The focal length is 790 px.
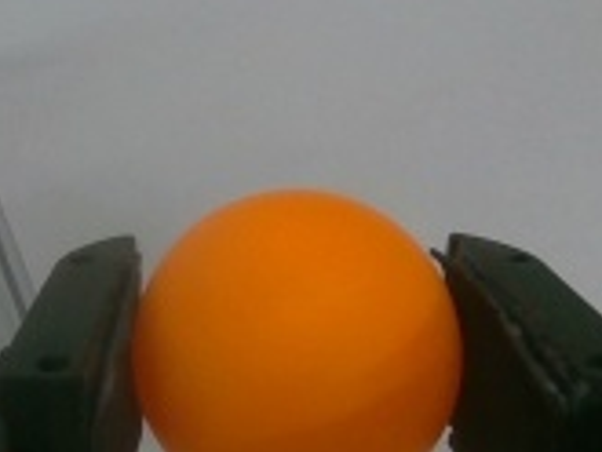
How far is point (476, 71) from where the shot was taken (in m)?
0.269

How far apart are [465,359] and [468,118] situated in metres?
0.177

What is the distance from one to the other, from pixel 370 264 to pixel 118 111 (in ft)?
0.518

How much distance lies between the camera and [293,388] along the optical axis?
0.259ft

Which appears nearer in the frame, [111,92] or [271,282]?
[271,282]

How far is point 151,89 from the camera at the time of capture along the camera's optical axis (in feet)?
0.763

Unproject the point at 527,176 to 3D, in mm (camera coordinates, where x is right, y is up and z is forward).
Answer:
(68, 15, 251)

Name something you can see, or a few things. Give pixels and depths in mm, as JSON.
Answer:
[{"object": "ball", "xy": [293, 355], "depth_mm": 79}]

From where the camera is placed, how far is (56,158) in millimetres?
213

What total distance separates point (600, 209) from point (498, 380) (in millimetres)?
184

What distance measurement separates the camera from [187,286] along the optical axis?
0.085m

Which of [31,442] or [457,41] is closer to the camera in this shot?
[31,442]

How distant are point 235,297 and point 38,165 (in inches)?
5.75

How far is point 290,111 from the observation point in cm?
24.1

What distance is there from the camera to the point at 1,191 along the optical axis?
0.668 ft

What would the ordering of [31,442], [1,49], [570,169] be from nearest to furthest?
1. [31,442]
2. [1,49]
3. [570,169]

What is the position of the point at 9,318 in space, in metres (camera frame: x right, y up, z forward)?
(-0.071, -0.023, 0.187)

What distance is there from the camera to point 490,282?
0.088 meters
